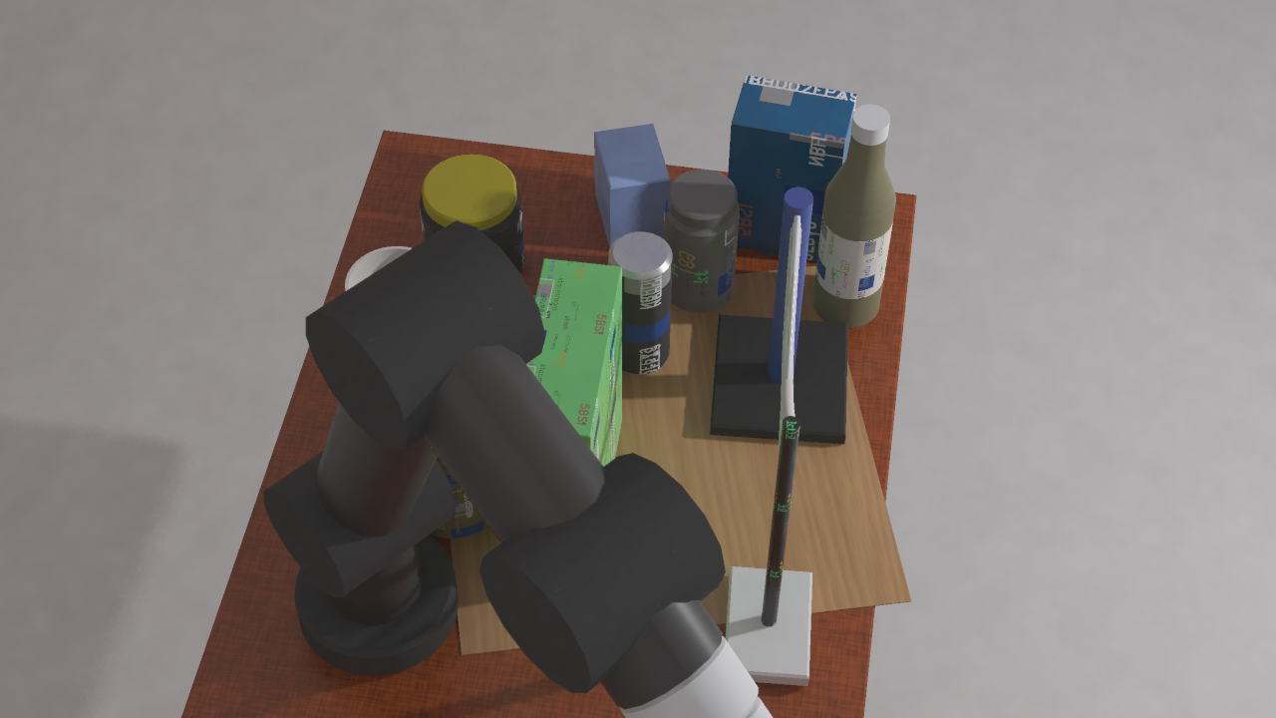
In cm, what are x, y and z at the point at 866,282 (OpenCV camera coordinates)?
(19.8, -6.6, 169.2)

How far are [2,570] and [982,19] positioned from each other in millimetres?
1641

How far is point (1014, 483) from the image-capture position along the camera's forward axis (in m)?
2.464

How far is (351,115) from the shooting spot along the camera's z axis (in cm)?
286.6

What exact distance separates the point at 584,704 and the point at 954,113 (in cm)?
159.2

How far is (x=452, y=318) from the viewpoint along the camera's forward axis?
3.652ft

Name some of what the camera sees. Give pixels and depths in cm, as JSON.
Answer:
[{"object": "jar", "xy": [702, 239], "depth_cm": 166.5}, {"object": "can", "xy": [644, 300], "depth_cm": 162.1}]

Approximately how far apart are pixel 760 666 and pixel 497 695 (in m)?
0.203

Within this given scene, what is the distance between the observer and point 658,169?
1744 mm

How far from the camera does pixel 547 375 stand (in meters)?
1.450

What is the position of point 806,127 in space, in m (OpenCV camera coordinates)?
(0.145, -0.198, 1.675)

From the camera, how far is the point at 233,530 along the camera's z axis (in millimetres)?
2413

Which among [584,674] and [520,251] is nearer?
[584,674]

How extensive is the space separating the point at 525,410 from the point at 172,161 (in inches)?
71.76

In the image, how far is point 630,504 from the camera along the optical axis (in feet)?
3.608

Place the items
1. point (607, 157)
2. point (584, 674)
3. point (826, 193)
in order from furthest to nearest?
point (607, 157)
point (826, 193)
point (584, 674)

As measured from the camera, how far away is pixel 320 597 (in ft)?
4.987

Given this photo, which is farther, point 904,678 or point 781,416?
point 904,678
